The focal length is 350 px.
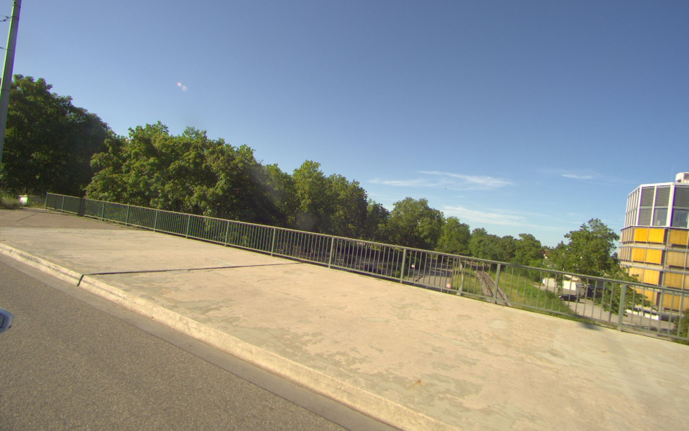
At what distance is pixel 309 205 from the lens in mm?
52368

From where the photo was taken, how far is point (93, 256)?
797 centimetres

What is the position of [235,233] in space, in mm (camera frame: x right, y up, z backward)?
(-5405, -395, -17374)

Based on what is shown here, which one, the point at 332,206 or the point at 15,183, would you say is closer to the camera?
the point at 15,183

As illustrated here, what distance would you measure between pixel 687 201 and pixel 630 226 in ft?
42.7

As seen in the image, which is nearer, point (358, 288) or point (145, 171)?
point (358, 288)

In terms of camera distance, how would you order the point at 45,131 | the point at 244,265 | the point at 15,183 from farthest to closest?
the point at 15,183 → the point at 45,131 → the point at 244,265

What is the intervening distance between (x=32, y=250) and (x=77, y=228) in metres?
6.65

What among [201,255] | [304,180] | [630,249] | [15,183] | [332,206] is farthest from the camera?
[630,249]

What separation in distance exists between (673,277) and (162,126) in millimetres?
83189

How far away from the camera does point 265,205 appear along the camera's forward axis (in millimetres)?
18822

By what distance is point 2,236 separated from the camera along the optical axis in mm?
9279

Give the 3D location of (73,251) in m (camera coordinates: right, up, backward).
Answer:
(-6.37, -0.60, -8.28)

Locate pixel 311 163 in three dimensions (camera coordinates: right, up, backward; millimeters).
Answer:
(-5418, 9210, -54893)

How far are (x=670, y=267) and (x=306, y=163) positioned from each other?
207 ft

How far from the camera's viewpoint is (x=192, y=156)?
61.4 feet

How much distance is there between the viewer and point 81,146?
2958 centimetres

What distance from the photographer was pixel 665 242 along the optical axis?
6018cm

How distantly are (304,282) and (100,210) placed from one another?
15.4 m

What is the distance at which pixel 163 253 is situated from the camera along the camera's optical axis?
970cm

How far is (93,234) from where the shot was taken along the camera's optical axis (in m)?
12.1

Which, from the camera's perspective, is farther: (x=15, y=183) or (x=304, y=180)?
(x=304, y=180)

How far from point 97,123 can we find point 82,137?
7.31 feet
